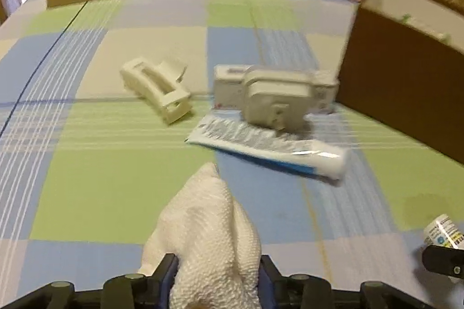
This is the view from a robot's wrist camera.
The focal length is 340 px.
Question: Need to know how long the toothpaste tube at (268, 147) is before moving on. Use a full sentence.
Answer: From one end to the other, the toothpaste tube at (268, 147) is roughly 0.140 meters.

Question: From where this photo was taken, how far away is the small white carton at (227, 86)? Use a full sentence.
Answer: From the viewpoint of this photo, the small white carton at (227, 86) is 0.321 meters away.

Question: the bunched white cloth at (211, 235) or the white plug adapter at (275, 100) nearer to camera
Use a full sentence.
Answer: The nearer to the camera, of the bunched white cloth at (211, 235) and the white plug adapter at (275, 100), is the bunched white cloth.

